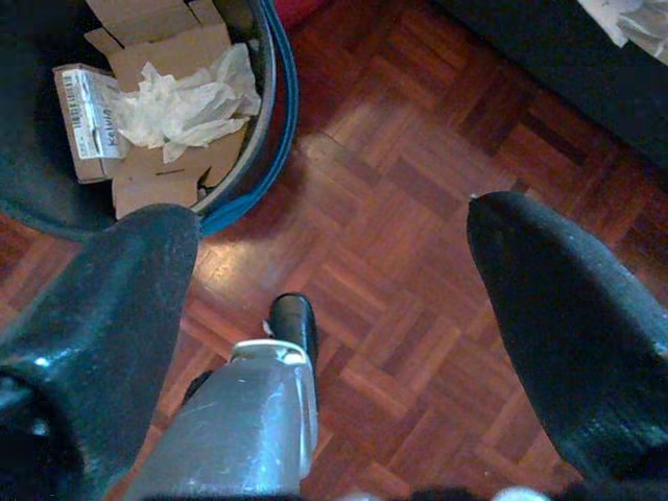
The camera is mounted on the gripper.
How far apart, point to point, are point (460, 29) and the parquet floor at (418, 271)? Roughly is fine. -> 37 cm
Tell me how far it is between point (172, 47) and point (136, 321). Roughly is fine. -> 49 cm
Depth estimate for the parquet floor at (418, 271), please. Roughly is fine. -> 64 cm
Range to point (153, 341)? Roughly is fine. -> 8 cm
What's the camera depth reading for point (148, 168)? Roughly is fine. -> 48 cm
